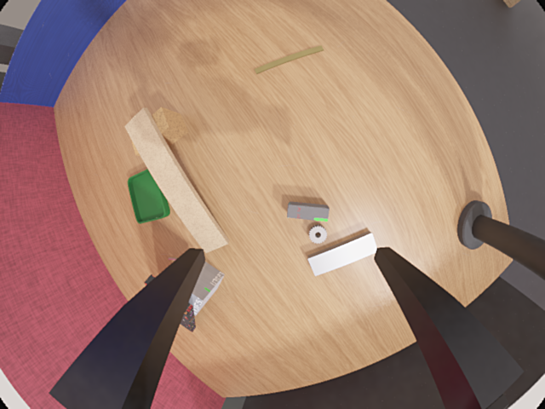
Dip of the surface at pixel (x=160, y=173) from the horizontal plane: 16 deg
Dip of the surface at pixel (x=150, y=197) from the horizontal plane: 0 deg
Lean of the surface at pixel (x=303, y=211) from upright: 90 deg
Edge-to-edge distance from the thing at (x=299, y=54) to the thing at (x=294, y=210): 8 in
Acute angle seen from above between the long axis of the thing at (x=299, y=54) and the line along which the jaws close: 21 deg
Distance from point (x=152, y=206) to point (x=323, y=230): 13 in
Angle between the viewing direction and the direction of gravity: 14 deg
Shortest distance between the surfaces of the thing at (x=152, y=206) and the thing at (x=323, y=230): 10 in
